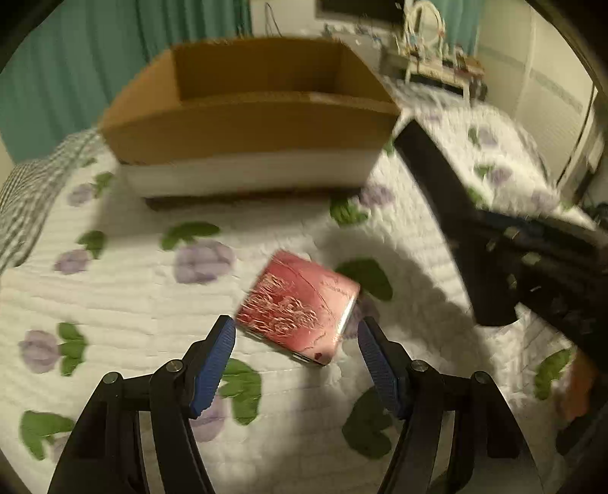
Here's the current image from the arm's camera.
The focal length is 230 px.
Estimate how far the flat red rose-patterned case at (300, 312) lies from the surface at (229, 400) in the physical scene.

7.4 cm

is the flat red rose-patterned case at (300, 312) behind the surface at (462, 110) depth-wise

no

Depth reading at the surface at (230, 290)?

16.9 cm

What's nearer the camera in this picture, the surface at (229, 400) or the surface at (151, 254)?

the surface at (229, 400)

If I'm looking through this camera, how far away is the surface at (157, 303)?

15.1 cm

